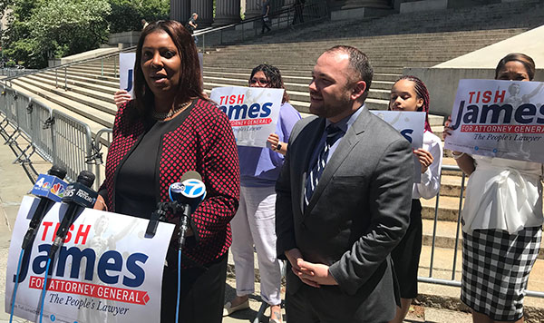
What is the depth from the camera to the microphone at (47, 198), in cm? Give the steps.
Edges: (63, 167), (21, 246)
Actual span parallel to the image plane ≈ 41.1 cm
Apparent span = √((63 − 21)² + (246 − 167)²) = 89 px
Focal length ≈ 450 px
Depth = focal length × actual span / apparent span = 450 × 41.1 / 89 = 207.8 cm
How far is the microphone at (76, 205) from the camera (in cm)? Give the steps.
Edges: (92, 172), (51, 259)
Actual span parallel to the image plane ≈ 43.1 cm
Apparent span = √((92 − 51)² + (259 − 172)²) = 96 px
Depth = focal length × actual span / apparent span = 450 × 43.1 / 96 = 202.0 cm
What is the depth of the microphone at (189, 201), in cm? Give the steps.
Edges: (194, 170), (180, 247)
Actual span parallel to the image plane ≈ 30.9 cm
Apparent span = √((194 − 180)² + (247 − 170)²) = 78 px
Depth = focal length × actual span / apparent span = 450 × 30.9 / 78 = 178.3 cm
